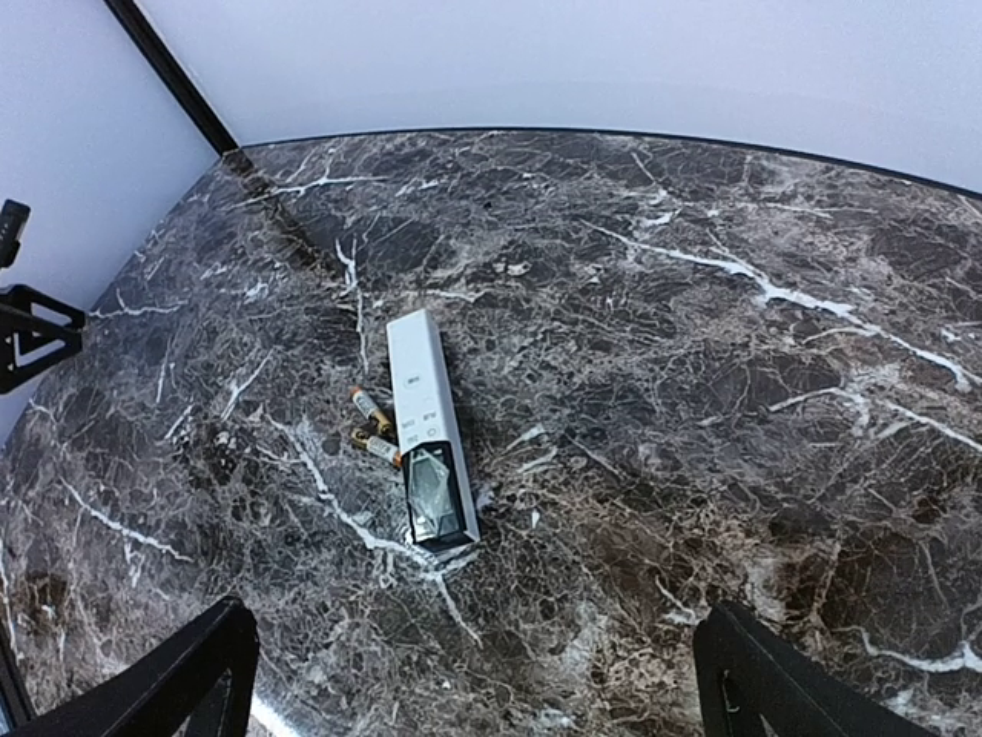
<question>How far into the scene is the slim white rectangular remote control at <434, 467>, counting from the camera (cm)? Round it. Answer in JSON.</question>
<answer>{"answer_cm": 27}</answer>
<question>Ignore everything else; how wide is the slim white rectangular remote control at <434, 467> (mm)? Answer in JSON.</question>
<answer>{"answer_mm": 32}</answer>
